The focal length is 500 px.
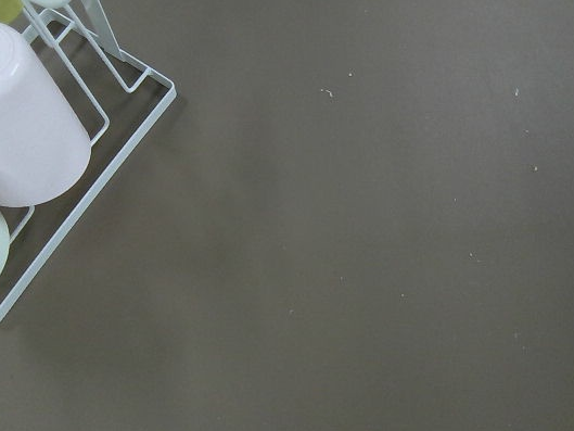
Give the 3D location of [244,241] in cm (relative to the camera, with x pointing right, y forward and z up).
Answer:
(-3.3, 38.9, -2.0)

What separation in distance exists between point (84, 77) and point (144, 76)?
0.052 m

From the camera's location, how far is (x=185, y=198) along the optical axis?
395 mm

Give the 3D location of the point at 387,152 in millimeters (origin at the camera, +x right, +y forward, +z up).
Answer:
(83, 420, 52)

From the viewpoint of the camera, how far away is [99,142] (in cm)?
40.1

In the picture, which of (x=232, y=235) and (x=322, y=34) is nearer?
(x=232, y=235)

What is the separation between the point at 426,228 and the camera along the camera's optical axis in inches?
15.90

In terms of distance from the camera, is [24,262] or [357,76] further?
[357,76]

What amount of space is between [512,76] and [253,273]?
287 mm

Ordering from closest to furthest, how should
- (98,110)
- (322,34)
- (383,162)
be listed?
(98,110) < (383,162) < (322,34)

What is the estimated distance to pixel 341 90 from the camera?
1.420 ft

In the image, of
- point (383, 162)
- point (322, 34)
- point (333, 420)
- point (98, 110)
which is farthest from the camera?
point (322, 34)

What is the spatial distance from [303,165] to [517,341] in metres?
0.213

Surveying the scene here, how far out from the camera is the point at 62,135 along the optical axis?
0.927ft

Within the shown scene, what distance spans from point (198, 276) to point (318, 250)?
9.4cm

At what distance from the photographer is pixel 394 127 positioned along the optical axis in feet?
1.401

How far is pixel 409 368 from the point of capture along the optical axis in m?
0.372

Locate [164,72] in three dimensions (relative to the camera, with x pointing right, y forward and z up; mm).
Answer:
(-103, 425, 120)

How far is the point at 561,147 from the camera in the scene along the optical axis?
1.424ft

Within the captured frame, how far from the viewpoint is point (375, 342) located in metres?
0.375

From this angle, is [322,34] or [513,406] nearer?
[513,406]

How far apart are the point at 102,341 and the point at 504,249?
0.315 m

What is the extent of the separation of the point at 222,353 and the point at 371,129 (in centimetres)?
21.7
